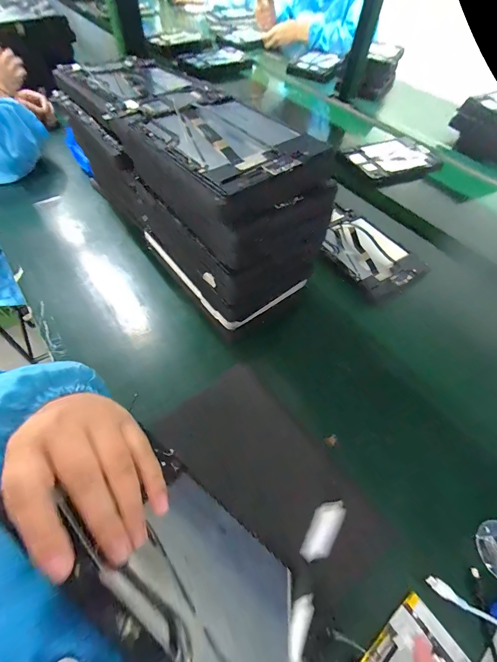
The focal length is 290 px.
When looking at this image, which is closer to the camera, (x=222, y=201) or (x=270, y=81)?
(x=222, y=201)

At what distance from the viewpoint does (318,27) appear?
1.104 metres

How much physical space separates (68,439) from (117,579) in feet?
0.259

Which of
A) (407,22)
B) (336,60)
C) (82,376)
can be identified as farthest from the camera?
(407,22)

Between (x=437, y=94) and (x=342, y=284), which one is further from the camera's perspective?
(x=437, y=94)

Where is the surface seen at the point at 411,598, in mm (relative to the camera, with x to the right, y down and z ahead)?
(158, 260, 286)

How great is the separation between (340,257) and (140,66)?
47.1cm

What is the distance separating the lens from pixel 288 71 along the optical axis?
1072mm

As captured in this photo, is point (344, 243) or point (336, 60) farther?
point (336, 60)

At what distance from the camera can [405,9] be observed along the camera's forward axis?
1.148 metres

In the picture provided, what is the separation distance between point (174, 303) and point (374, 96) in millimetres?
1046

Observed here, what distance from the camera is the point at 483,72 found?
138.3cm

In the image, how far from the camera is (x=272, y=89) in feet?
4.311

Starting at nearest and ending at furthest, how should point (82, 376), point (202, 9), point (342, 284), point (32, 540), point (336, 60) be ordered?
1. point (32, 540)
2. point (82, 376)
3. point (342, 284)
4. point (336, 60)
5. point (202, 9)

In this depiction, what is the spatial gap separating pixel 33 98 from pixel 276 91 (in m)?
0.998

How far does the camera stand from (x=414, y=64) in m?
1.345

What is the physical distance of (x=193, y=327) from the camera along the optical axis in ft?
1.545

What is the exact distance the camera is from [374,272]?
52.7cm

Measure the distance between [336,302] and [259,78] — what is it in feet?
4.157

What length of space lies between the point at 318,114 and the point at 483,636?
1.685 m

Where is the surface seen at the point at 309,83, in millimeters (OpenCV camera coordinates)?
(235, -950, 1130)

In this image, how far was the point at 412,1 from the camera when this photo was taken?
3.713 feet

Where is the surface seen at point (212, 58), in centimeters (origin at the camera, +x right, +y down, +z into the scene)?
(-13.0, -98.1, 105.7)
